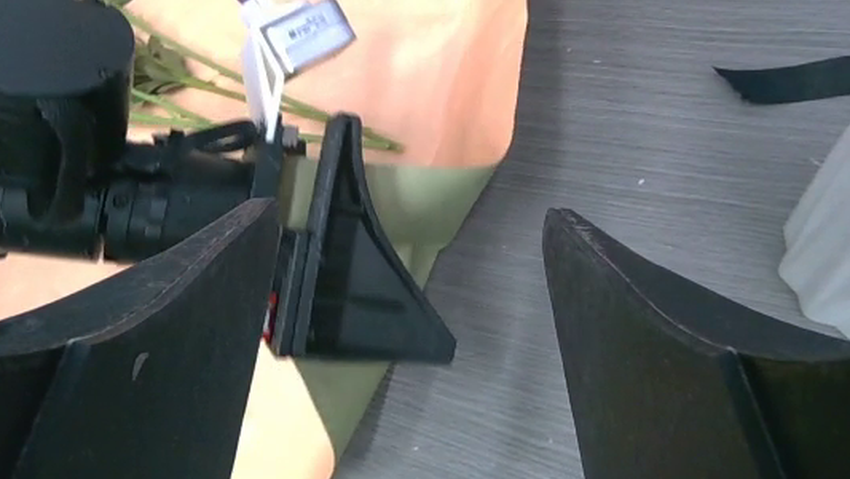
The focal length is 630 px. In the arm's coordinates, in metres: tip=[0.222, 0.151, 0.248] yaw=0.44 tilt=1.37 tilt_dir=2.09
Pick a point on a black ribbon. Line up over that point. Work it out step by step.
Black ribbon: at (839, 77)
Spot straight below the gripper: (551, 367)
Error right in the image ≈ 0.183 m
Error up in the image ≈ 0.155 m
Image right, in the arm's axes = (cos(yaw), sin(yaw)) = (cos(0.44), sin(0.44)) = (0.905, 0.426)
Image up, in the arm's axes = (-sin(yaw), cos(yaw)) = (-0.426, 0.905)
Move = error right * image right + error up * image up = 0.183 * (0.905, 0.426) + 0.155 * (-0.426, 0.905) = (0.100, 0.218) m
Target = tip + move = (0.222, 0.151) + (0.100, 0.218) = (0.322, 0.369) m
Length of the move = sqrt(0.100^2 + 0.218^2) = 0.240 m
Already lined up (within 0.02 m)? 0.240 >= 0.02, so no
